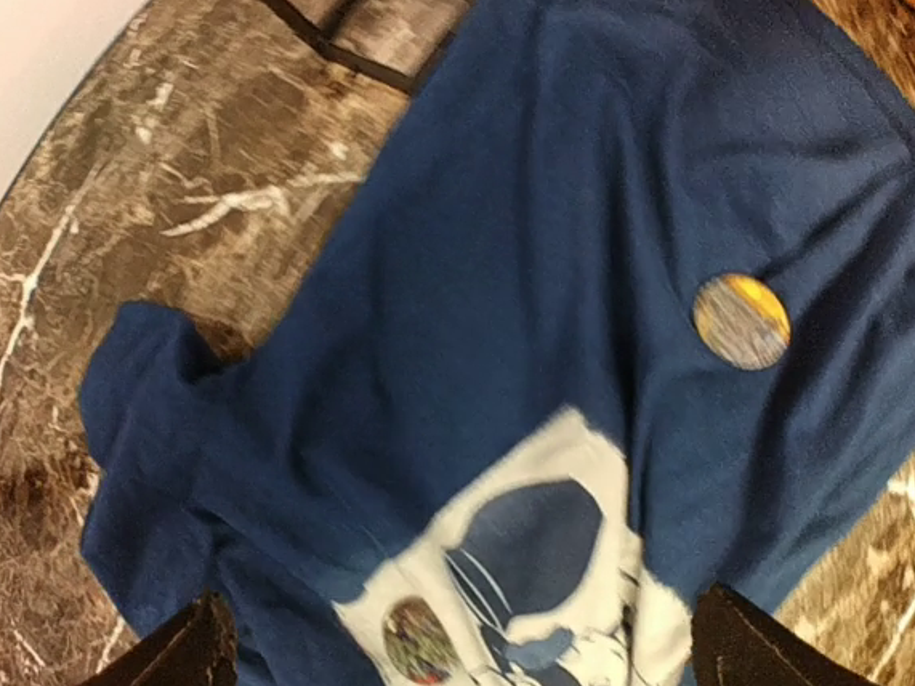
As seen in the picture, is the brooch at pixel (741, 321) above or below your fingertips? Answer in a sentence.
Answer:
The brooch at pixel (741, 321) appears above the fingertips in the picture.
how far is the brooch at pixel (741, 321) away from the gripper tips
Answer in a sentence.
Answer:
I'd put it at 184mm.
